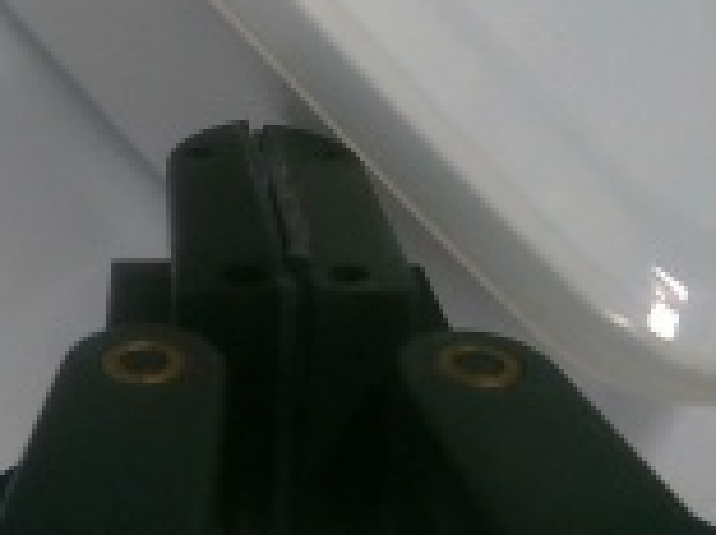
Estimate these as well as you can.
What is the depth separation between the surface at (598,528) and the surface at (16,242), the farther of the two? About 2.7 inches.
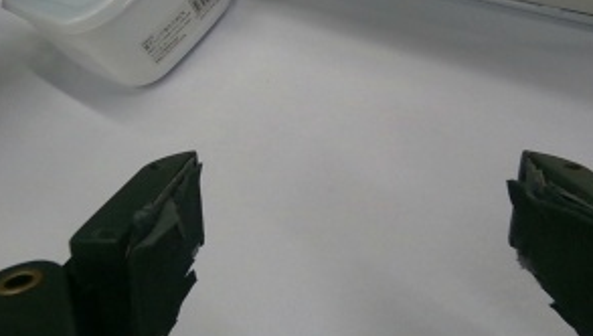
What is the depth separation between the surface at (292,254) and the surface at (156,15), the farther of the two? About 2.6 inches.
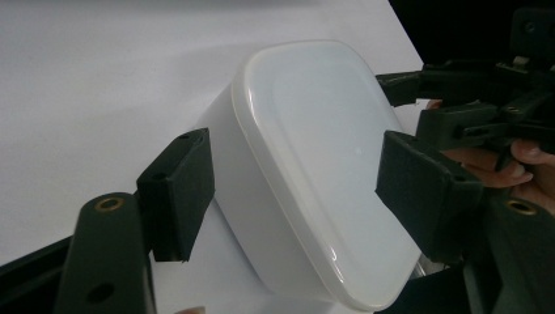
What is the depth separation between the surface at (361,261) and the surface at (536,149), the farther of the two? About 1.9 inches.
